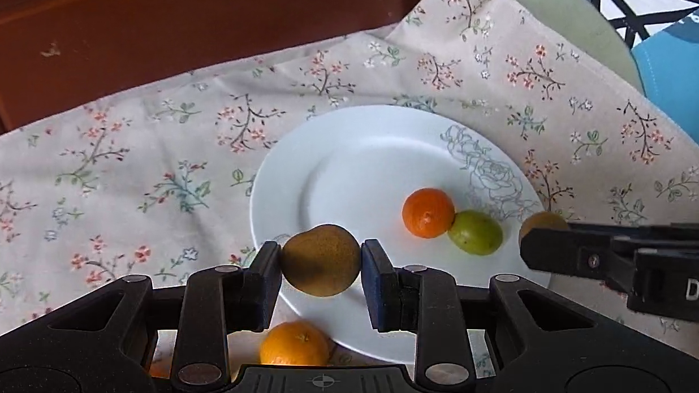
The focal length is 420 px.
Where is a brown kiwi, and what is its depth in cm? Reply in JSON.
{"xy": [320, 258], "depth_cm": 14.2}
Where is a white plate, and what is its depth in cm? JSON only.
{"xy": [323, 166], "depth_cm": 29.7}
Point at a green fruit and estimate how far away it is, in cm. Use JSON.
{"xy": [475, 232], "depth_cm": 24.5}
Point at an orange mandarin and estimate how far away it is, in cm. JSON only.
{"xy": [428, 212], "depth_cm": 25.1}
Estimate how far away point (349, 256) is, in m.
0.14
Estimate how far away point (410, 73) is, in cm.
39.5
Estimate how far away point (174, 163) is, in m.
0.29
